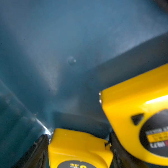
the small yellow tape measure seen at x=79, y=150 z distance from camera - 3.0 inches
